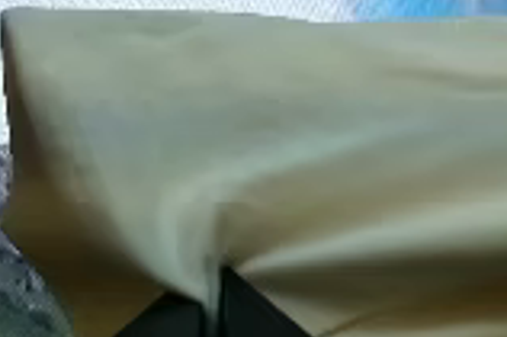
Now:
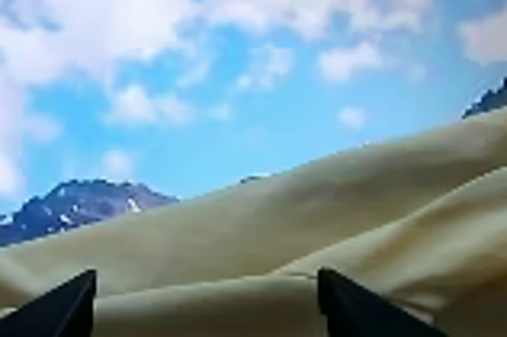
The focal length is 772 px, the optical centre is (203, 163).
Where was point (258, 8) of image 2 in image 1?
out of view
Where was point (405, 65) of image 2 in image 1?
out of view
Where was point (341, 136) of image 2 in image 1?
out of view
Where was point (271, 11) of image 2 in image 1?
out of view
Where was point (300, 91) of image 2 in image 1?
out of view
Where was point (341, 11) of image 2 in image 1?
out of view
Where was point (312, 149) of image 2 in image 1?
out of view
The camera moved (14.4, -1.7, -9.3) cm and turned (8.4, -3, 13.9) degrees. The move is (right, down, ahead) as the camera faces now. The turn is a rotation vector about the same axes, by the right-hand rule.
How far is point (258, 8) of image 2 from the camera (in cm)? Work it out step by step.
Same point in image 1: out of view, so can't triangulate
Estimated depth: about 38.8 cm
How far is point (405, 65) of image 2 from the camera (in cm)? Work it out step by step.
Same point in image 1: out of view, so can't triangulate
Estimated depth: about 39.1 cm
